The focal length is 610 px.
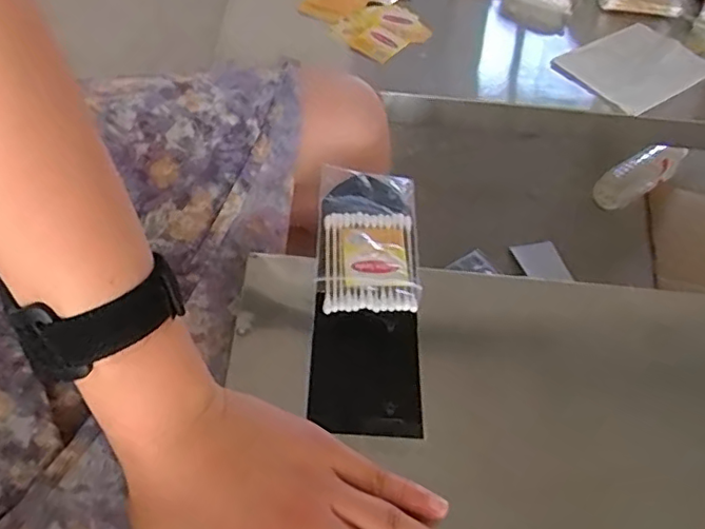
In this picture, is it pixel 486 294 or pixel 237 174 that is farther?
pixel 486 294

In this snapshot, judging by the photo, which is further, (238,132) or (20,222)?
(238,132)

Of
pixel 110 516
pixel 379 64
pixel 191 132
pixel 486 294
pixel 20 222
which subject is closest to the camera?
pixel 20 222

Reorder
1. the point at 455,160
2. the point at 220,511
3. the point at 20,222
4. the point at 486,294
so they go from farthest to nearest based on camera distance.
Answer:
1. the point at 486,294
2. the point at 455,160
3. the point at 220,511
4. the point at 20,222

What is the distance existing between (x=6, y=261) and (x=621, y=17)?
635 millimetres

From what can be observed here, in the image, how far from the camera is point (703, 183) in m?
1.173

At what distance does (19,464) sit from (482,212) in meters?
1.080

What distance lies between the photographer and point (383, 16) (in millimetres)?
572

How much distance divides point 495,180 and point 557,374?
0.674 metres

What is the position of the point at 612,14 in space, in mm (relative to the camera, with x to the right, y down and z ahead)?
(267, -257, 637)

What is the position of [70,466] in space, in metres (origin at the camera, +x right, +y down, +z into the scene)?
(-0.168, 0.120, 0.354)

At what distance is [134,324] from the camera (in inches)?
9.25

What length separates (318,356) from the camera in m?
0.334

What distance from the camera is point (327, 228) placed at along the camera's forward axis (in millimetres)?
386

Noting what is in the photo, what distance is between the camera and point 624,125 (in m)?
0.544

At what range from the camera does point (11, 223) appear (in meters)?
0.205

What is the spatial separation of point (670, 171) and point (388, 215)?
3.116ft

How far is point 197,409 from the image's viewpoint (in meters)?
0.272

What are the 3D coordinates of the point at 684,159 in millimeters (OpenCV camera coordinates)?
(615, -195, 1157)

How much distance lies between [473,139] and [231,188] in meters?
0.885

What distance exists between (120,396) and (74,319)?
3.9 centimetres

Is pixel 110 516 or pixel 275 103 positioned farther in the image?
pixel 275 103

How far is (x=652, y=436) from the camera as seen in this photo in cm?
158.6
